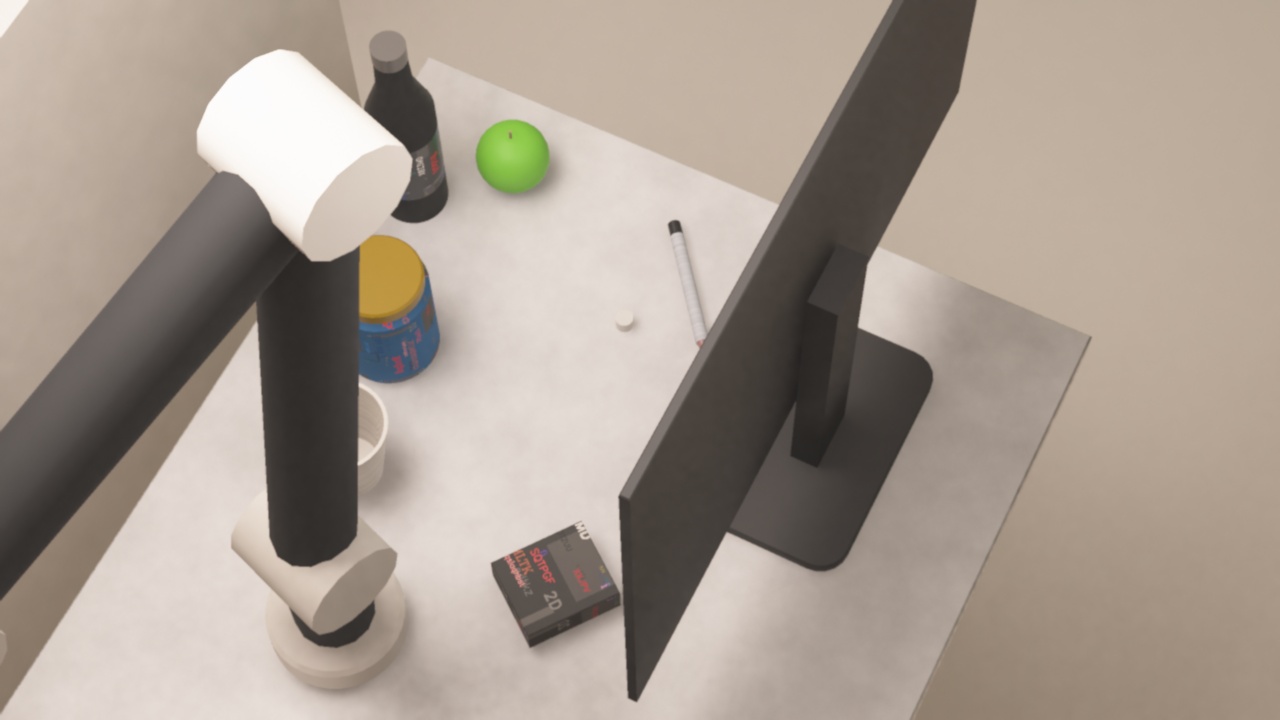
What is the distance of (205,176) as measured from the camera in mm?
2071

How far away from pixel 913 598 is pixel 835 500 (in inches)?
4.08

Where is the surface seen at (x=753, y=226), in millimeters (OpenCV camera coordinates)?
(100, -118, 2081)

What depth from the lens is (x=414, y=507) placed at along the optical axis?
77.23 inches

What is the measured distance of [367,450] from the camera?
1.98 meters

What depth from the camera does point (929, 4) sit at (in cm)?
169.8

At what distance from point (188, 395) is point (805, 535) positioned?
650mm

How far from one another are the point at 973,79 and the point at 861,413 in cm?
114.7

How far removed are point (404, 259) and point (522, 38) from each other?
1.19m

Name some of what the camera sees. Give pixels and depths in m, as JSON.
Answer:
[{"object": "bottle", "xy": [408, 125], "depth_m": 1.956}, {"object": "marker", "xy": [687, 281], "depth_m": 2.043}]

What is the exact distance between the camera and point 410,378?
6.591ft

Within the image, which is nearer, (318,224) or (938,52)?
(318,224)

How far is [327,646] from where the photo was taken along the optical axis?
186.8 centimetres

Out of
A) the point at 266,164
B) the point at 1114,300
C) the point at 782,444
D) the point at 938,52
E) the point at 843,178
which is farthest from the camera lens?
the point at 1114,300

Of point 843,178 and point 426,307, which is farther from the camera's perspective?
point 426,307

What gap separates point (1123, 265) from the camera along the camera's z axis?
2.90 metres

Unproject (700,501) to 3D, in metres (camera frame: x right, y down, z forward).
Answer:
(0.043, 0.100, 1.666)

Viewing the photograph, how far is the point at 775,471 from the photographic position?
77.25 inches
